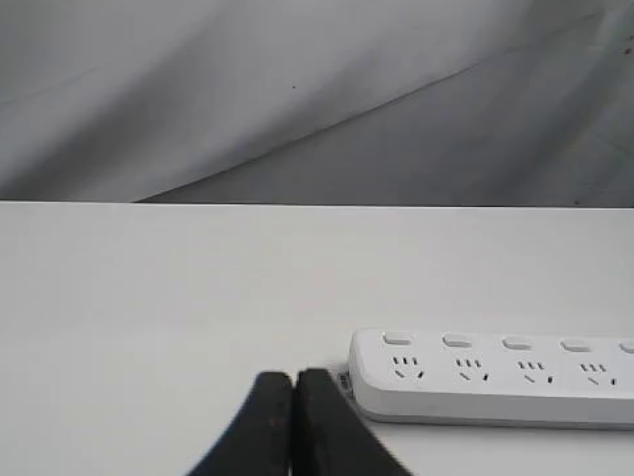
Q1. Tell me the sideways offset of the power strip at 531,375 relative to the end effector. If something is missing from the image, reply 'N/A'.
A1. Right 0.146 m.

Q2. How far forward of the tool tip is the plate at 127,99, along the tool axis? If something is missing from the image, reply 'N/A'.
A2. N/A

